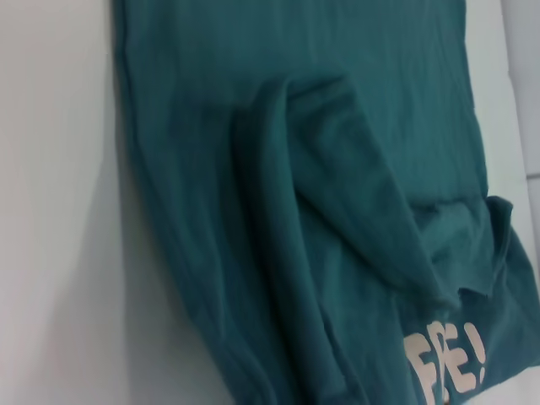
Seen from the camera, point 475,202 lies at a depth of five hundred thirty-eight millimetres.
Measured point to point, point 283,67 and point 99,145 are one hundred thirty-nine millimetres apart.
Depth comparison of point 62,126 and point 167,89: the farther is point 167,89.
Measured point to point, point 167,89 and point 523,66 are eight hundred forty-one millimetres apart.
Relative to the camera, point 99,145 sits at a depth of one hundred ninety-two millimetres.
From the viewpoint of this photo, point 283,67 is two hundred ninety-seven millimetres away.
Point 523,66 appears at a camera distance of eight hundred eighty-four millimetres.
